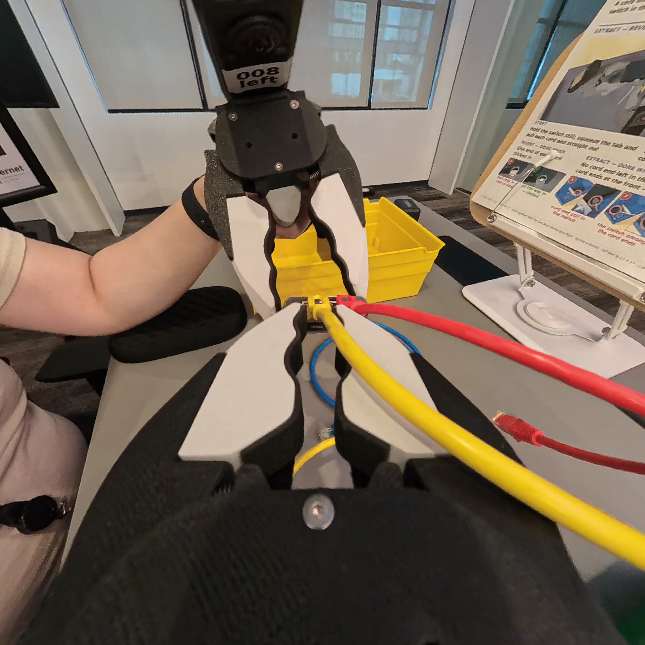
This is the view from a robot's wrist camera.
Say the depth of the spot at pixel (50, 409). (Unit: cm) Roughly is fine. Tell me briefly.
About 108 centimetres.

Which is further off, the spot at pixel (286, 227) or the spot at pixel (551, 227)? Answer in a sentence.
The spot at pixel (551, 227) is the farther one.

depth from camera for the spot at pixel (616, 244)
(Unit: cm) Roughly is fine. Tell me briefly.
Maybe 28 centimetres.

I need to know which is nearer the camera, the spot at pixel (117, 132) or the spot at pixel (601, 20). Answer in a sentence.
The spot at pixel (601, 20) is nearer the lens.

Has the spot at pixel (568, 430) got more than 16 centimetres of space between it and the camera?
yes

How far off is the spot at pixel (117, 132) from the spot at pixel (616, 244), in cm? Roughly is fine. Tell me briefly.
299 centimetres or so.

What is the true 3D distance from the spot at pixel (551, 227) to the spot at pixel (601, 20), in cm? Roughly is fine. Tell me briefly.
Around 23 centimetres, point to point.

